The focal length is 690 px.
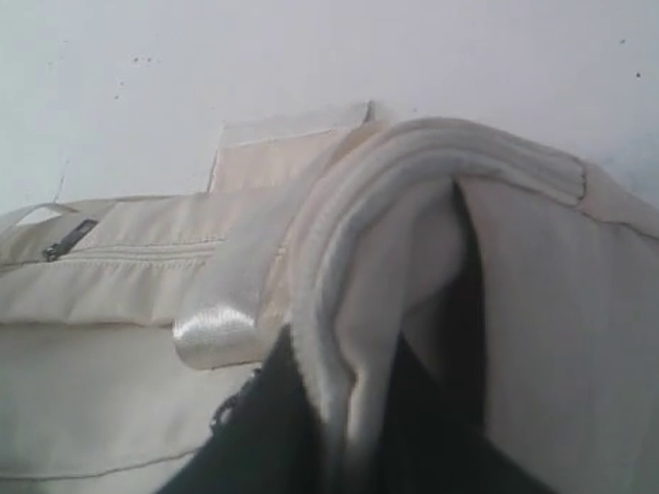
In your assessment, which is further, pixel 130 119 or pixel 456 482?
pixel 130 119

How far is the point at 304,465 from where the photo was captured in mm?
78

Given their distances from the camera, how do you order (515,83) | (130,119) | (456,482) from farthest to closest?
(130,119) → (515,83) → (456,482)

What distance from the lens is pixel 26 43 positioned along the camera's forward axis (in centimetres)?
65.1

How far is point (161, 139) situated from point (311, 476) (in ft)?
1.497

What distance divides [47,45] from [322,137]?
0.344 m

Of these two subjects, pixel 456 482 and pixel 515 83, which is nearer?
pixel 456 482

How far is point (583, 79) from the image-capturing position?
0.366 meters

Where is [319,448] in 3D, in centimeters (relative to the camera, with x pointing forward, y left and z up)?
(8.2, 0.1, -2.3)

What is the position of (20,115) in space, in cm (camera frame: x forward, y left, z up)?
(60.4, 27.0, 11.5)

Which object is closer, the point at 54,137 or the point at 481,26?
the point at 481,26

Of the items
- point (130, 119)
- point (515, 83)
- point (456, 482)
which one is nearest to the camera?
point (456, 482)

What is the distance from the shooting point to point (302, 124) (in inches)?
17.52

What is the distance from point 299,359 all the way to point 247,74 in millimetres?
417

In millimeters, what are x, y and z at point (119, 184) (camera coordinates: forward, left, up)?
(506, 153, 46)

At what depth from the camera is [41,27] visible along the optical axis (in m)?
0.648

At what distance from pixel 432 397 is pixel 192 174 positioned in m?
0.404

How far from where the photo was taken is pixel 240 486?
0.073 meters

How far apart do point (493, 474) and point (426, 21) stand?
39.6 cm

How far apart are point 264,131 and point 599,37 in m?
0.211

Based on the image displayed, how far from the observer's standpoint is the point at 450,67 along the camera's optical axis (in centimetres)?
40.9

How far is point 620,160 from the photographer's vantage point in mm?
341

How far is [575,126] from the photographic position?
35.8 cm
